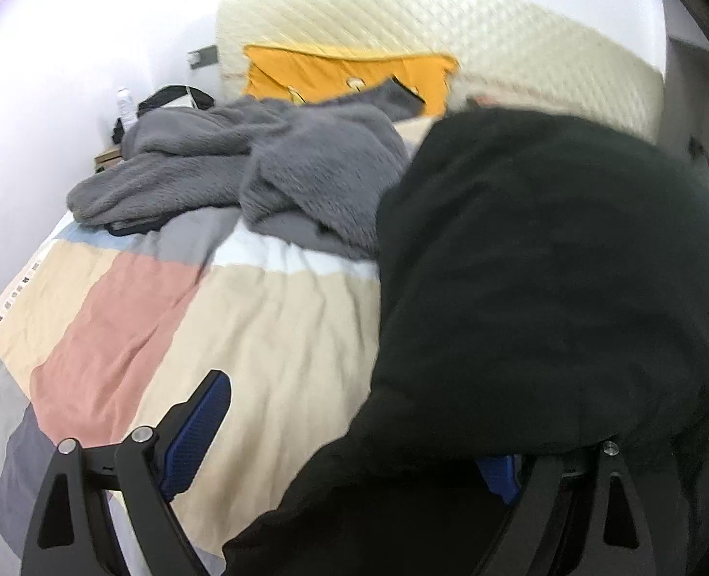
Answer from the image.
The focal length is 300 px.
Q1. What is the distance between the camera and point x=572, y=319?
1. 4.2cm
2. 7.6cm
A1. 2

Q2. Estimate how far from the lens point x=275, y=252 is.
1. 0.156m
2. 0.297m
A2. 2

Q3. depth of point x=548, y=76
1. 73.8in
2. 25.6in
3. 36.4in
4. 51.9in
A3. 2

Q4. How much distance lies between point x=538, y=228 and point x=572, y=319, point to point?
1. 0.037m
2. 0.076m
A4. 1

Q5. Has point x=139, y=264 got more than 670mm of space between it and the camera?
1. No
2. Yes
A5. 1

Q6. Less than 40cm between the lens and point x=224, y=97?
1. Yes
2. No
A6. 2

